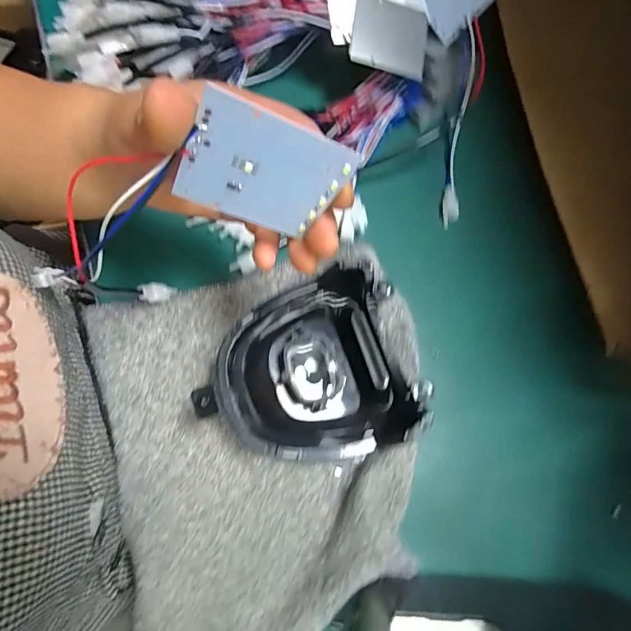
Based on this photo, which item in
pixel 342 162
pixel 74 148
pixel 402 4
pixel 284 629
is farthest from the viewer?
pixel 402 4

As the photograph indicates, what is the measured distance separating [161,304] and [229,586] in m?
0.215

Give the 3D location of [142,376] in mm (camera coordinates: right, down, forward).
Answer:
(-134, 47, 330)

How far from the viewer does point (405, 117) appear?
41.7 centimetres

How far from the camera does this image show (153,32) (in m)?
0.358

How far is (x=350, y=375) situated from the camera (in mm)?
324

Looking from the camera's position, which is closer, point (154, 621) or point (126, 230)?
point (154, 621)

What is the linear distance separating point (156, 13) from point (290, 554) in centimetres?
44.2

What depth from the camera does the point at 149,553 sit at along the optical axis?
0.297 m

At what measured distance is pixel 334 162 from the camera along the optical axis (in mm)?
187

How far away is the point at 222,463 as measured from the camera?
0.320 m

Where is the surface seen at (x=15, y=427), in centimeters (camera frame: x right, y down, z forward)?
(-16.7, 6.3, 23.7)

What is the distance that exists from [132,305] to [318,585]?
0.814ft

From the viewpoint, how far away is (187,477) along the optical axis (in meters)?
0.315

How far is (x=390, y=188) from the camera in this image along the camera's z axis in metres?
0.412

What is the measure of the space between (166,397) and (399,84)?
34.5 cm

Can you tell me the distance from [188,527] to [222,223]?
0.239 metres

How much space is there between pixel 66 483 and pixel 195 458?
0.284ft

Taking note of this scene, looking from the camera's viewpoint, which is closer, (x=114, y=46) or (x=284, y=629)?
(x=284, y=629)

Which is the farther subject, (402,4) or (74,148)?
(402,4)

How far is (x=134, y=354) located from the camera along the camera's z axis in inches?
13.12

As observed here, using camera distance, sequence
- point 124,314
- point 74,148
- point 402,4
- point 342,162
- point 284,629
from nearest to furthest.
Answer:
point 342,162 → point 74,148 → point 284,629 → point 124,314 → point 402,4

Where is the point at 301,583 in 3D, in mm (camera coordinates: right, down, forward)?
(-10, 189, 301)
